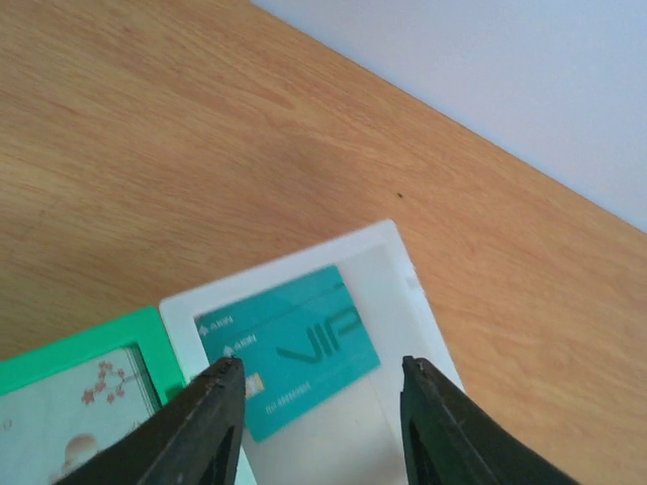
Input: checking depth order, point (488, 427) or point (176, 245) nearer the camera?
Output: point (488, 427)
Input: Now find how far point (176, 245) is from point (385, 345). Report lengths in centimeters.
Output: 13.8
Input: Need depth of point (397, 414) from the camera. Report lengths in centimeters.
Output: 25.7
Input: What distance separates point (623, 71) from the camera? Report lengths in centimeters.
Output: 26.8
Input: Work out how far point (156, 25) is from the camera's viewpoint. Report lengths in centimeters.
Output: 26.5
Input: In this picture, how far from the camera is point (385, 345)? Report lengths in centimeters.
Output: 23.2
Input: What's the range from the camera to point (101, 23)? Report lengths in centimeters.
Output: 25.1
Input: How much is the distance from point (101, 23) to point (156, 25)? Report lengths in centimeters.
Output: 3.3
